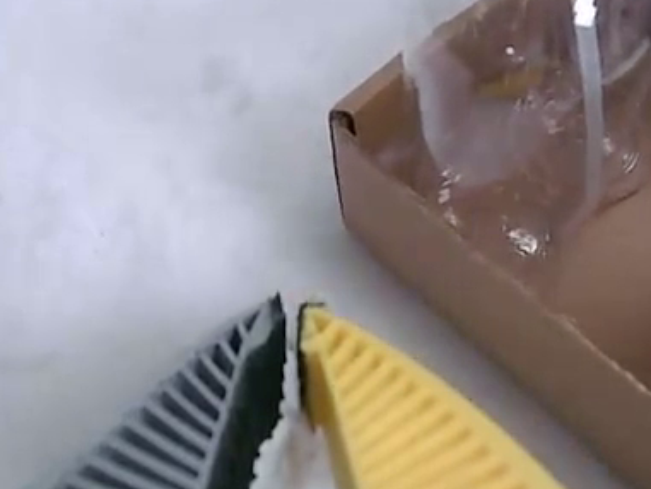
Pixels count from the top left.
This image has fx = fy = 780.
From where this photo was taken, how far away is the surface at <366, 294> (cm)? Answer: ~17.6 centimeters
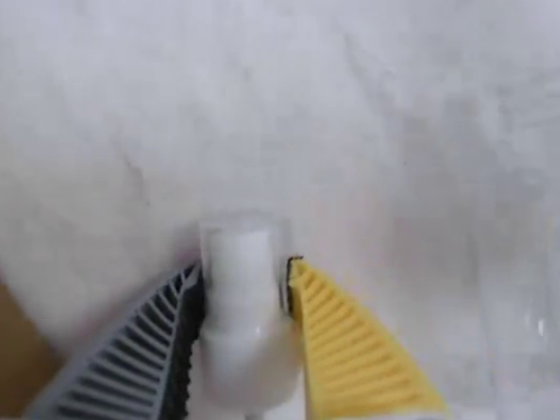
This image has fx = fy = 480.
From where this photo was taken, how far away is the surface at <278, 3> (cm)? Answer: ~10.5 centimeters
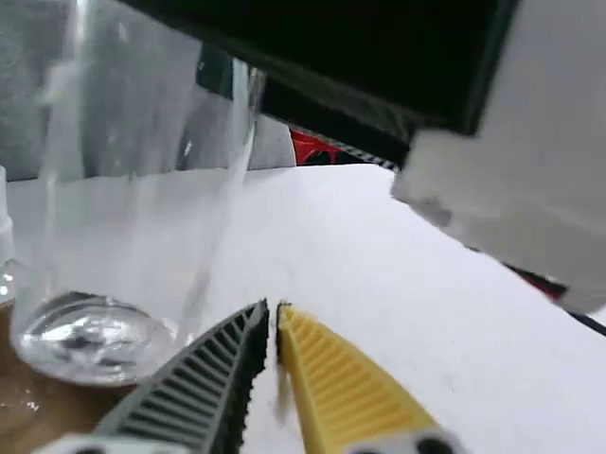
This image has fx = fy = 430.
From where this photo was taken, how far away is the surface at <164, 394> (cm)? Answer: ~8.5 centimeters
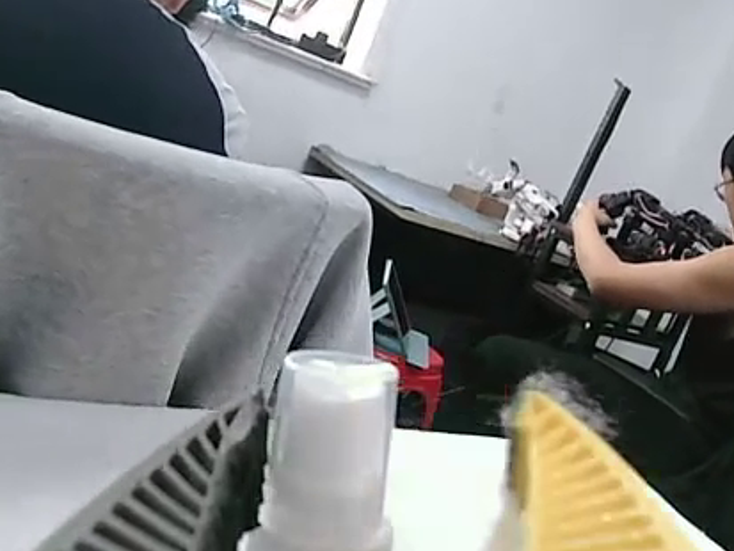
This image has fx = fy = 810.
From where this photo was taken, how far away is the surface at <240, 253> (cm)? Answer: ~52.4 centimeters
